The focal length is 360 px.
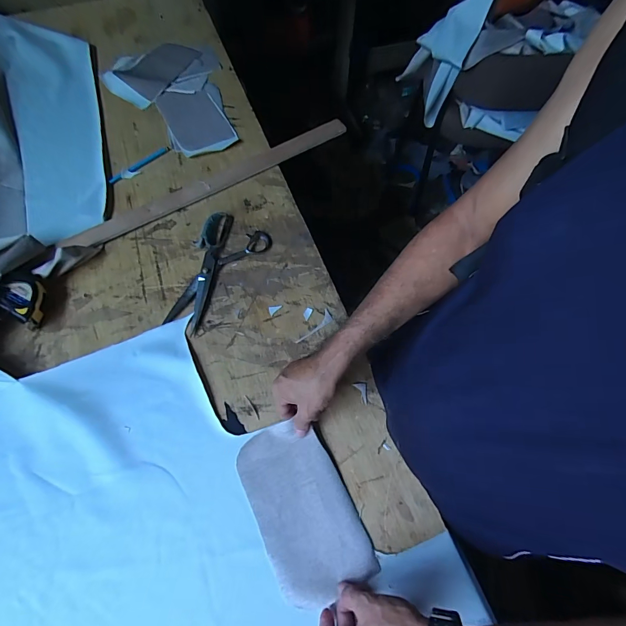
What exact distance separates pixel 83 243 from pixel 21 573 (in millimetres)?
494

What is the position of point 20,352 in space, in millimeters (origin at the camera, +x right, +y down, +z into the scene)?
(-464, 62, 566)

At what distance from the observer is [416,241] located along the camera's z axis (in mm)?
413

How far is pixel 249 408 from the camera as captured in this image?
1.764ft

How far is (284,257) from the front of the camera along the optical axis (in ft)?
2.130

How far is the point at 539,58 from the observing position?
3.408ft

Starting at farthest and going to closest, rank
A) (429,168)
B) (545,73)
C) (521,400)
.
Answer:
(429,168) > (545,73) > (521,400)

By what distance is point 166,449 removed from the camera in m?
0.515

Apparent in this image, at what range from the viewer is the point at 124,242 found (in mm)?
657

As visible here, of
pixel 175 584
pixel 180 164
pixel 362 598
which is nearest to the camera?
pixel 362 598

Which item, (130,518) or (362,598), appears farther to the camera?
(130,518)

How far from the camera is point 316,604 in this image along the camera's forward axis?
432 millimetres

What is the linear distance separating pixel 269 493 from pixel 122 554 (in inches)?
7.74

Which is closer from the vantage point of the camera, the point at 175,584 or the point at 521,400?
the point at 521,400

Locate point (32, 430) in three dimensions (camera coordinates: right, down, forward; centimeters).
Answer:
(-40.3, 16.9, 51.3)

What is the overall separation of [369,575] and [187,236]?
0.604 m

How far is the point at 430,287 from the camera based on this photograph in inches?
16.43

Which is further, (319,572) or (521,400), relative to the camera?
(319,572)

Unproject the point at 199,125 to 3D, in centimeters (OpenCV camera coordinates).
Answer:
(-24.7, -40.7, 77.6)

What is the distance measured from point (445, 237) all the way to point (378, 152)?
62.95 inches

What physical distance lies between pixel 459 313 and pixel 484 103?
47.72 inches

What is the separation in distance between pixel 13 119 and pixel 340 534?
105.6cm

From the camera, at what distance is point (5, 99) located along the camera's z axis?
806 millimetres
